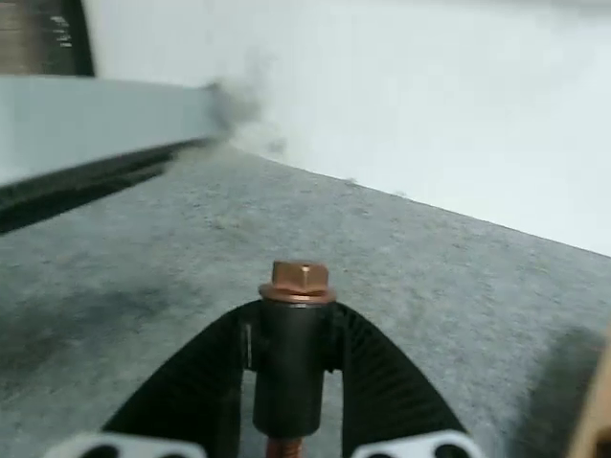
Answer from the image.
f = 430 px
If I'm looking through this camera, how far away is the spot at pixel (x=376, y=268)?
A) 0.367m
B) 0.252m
A) 0.367m
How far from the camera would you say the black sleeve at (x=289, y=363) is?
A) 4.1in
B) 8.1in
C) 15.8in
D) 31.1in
A) 4.1in
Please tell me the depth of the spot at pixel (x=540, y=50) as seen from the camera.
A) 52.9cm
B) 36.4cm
B) 36.4cm
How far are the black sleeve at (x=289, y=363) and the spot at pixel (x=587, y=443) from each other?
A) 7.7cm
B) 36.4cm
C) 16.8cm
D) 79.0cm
C) 16.8cm
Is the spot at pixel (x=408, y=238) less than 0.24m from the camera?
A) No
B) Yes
A) No
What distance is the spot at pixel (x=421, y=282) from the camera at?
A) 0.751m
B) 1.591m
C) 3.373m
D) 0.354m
D) 0.354m
